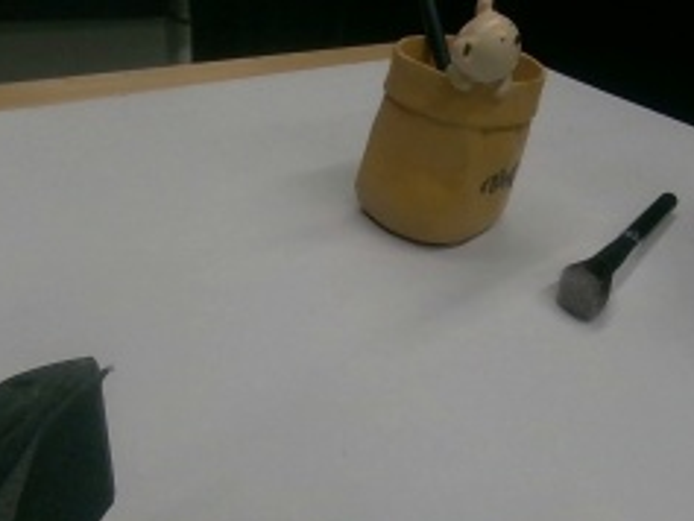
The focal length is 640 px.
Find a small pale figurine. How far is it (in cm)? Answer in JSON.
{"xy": [484, 51], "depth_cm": 24.8}
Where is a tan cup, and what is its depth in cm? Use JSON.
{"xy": [446, 139], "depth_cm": 27.9}
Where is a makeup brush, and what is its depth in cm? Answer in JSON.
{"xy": [584, 288], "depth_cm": 27.8}
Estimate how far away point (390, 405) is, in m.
0.225
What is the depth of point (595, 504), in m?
0.204
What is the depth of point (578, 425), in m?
0.232
